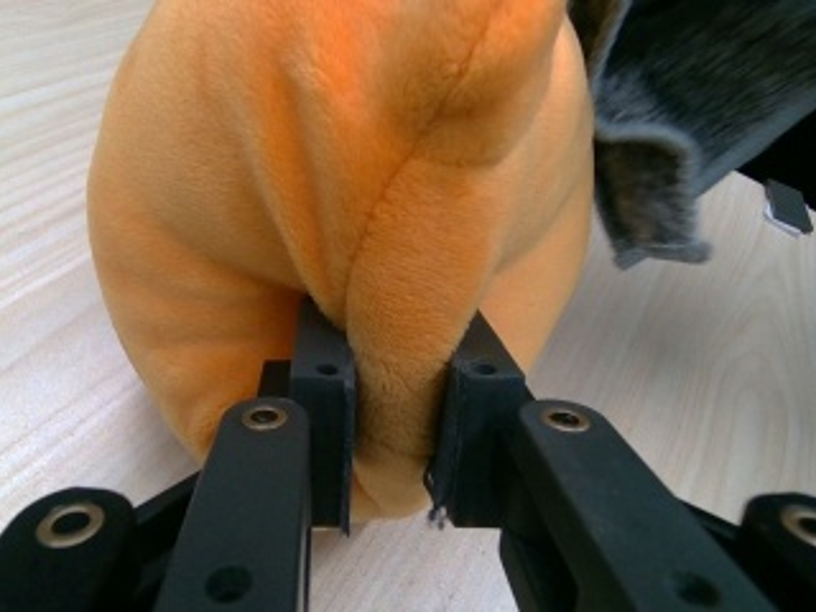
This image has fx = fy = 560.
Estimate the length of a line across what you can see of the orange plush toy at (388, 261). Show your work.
Physical span ~ 9.3 cm
Edges: (93, 261), (582, 261)
Apparent span = 582 - 93 = 489 px
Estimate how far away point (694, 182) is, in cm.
14.3
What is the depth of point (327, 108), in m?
0.07
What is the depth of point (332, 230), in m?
0.07
